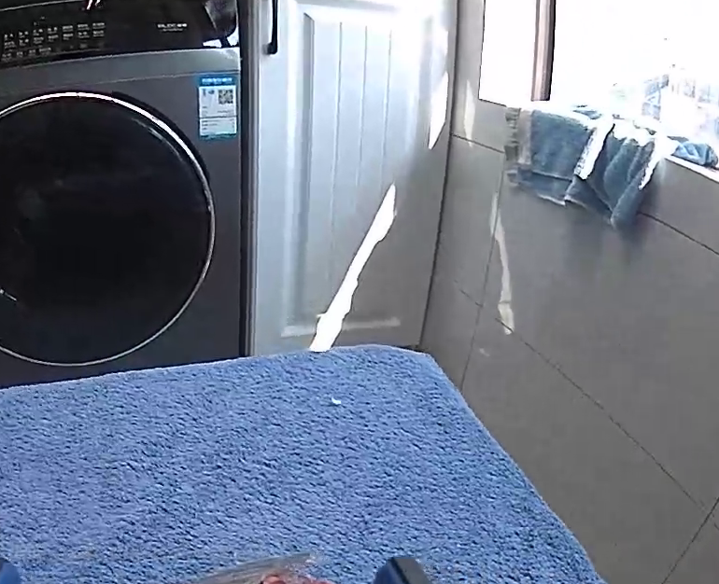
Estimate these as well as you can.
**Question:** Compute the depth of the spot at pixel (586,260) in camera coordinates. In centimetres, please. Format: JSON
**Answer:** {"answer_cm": 84.7}

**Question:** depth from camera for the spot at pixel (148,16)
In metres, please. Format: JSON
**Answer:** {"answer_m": 0.781}

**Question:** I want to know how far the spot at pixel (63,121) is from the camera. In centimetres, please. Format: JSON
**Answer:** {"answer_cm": 76.1}

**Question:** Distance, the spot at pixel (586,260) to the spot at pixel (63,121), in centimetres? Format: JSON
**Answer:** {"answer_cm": 81.2}

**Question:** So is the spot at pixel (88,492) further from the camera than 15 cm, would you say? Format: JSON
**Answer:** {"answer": true}

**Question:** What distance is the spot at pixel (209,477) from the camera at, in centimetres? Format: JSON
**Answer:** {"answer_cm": 34.5}

